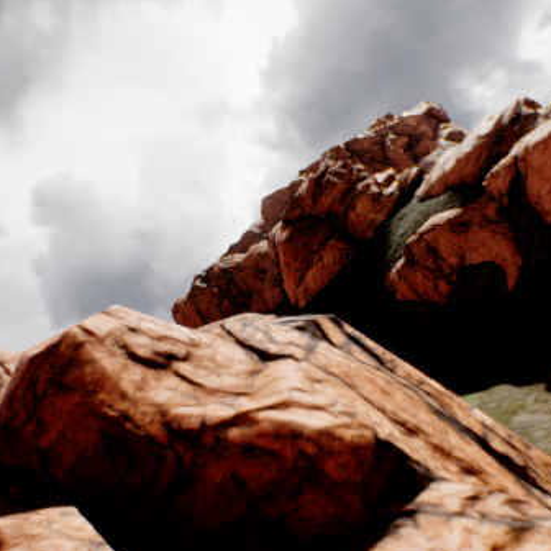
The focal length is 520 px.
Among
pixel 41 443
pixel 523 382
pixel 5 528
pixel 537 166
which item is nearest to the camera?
pixel 5 528

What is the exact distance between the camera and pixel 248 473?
7628mm

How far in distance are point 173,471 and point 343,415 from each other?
300cm

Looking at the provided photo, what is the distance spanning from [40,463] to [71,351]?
1863 mm

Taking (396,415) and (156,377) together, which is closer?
(156,377)

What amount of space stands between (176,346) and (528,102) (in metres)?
28.0

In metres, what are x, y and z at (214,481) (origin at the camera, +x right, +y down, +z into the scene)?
(-0.96, 3.18, 7.67)

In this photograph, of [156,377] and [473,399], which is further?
[473,399]

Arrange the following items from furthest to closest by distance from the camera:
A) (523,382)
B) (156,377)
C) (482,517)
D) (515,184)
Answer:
(515,184)
(523,382)
(156,377)
(482,517)

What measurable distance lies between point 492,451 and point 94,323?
976cm

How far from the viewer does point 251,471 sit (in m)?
7.64

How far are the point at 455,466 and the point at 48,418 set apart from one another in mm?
7906

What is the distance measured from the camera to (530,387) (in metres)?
20.2

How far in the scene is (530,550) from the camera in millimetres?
6790

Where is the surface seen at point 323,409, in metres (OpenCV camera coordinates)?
(0.80, 2.34, 8.82)

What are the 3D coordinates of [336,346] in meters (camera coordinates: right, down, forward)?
(1.50, 1.89, 13.16)

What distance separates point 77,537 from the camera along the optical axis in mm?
6069

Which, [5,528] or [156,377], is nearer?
[5,528]

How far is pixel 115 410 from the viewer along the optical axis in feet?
26.7

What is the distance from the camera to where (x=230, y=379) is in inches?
393

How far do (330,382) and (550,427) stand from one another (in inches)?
412

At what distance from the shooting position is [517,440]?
1478 cm

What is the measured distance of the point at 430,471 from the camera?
8.91 metres
